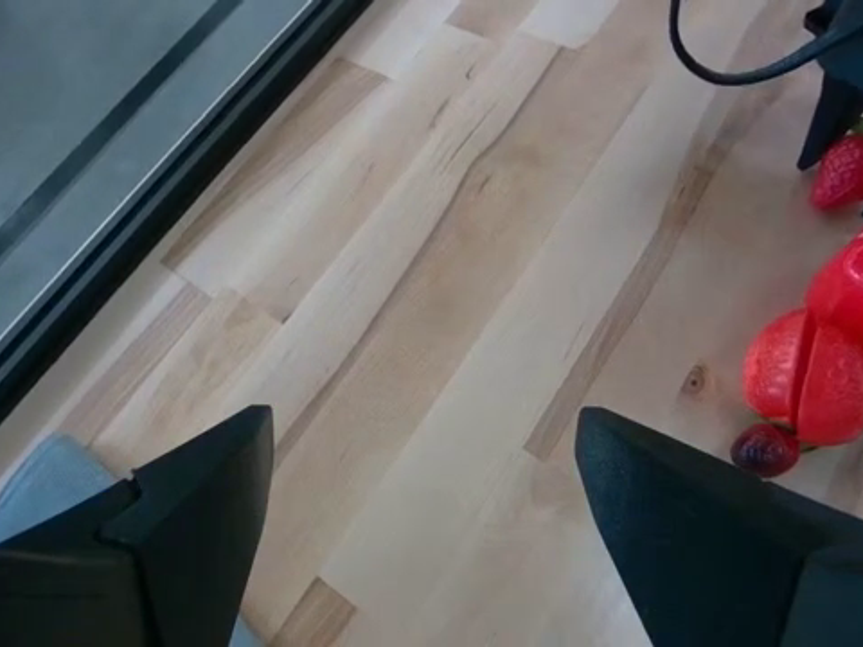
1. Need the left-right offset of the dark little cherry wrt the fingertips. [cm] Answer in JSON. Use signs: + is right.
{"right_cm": 14.3}
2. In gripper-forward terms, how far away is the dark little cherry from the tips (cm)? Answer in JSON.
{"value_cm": 9.9}
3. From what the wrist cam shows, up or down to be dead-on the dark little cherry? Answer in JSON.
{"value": "down"}
